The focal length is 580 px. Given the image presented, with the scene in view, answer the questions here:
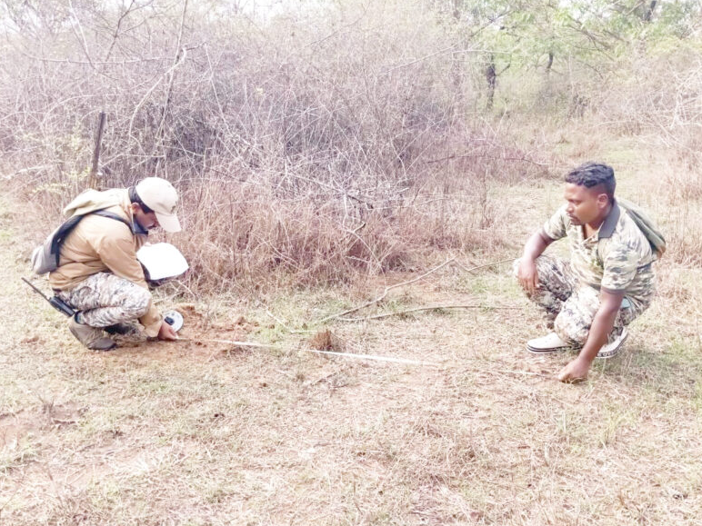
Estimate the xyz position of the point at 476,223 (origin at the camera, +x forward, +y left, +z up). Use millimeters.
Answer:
(5262, -1135, 360)

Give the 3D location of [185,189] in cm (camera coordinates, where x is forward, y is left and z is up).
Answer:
(543, 154, 69)

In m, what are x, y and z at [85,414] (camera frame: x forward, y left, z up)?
(2.64, 1.21, -0.69)

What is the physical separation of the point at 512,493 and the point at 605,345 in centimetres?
124

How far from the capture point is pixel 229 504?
6.99 ft

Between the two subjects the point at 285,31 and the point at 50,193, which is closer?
the point at 50,193

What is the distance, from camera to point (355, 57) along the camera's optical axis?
660 cm

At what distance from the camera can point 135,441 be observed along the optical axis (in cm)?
248

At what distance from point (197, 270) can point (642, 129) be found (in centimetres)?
895

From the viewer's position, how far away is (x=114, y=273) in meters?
3.05

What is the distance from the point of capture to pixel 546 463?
236 cm

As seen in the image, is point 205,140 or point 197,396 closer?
point 197,396

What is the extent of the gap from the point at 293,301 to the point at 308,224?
27.1 inches

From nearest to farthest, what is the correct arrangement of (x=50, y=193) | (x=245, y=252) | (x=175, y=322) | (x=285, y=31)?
(x=175, y=322) < (x=245, y=252) < (x=50, y=193) < (x=285, y=31)

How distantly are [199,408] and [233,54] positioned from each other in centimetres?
465

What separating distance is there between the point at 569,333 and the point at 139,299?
88.3 inches

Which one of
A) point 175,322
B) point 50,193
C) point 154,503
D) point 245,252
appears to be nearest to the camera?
point 154,503

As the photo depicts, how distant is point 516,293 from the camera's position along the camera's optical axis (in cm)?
417

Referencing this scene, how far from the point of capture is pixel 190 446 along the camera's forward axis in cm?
244

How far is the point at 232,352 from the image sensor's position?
10.7 feet

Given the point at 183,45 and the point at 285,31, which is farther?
the point at 285,31

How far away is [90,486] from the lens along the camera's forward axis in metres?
2.19

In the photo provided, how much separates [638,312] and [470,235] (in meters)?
2.14
